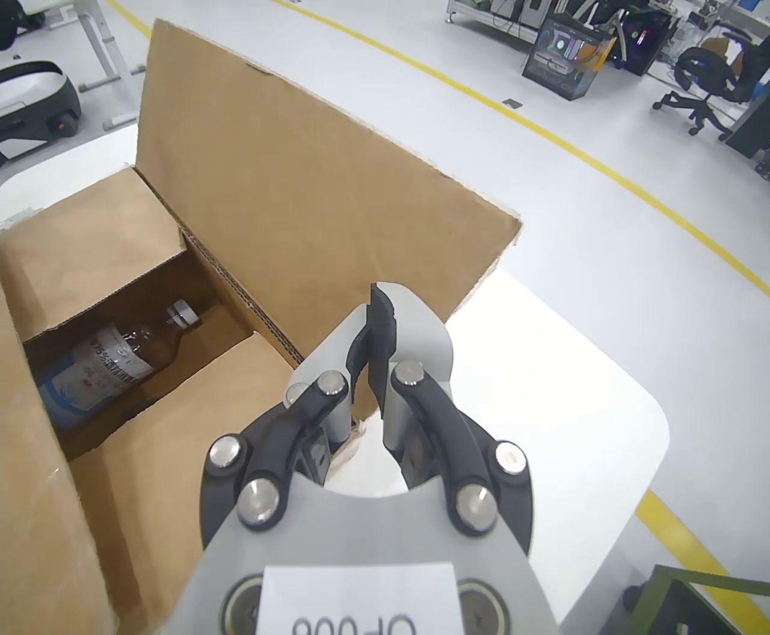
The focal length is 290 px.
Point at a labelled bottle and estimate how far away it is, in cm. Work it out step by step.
Position in the image: (124, 353)
Edges: (99, 331), (134, 384)
Span in pixels = √((134 − 99)² + (384 − 331)²) = 64 px
True span ≈ 6.3 cm
Distance = focal length × true span ÷ span in pixels = 290 × 6.3 ÷ 64 = 28.5 cm
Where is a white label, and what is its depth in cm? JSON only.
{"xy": [407, 598], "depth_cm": 4.5}
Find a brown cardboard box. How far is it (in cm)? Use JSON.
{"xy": [260, 205], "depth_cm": 16.6}
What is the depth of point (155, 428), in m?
0.183
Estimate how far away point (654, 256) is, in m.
1.300
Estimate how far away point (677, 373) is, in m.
1.015
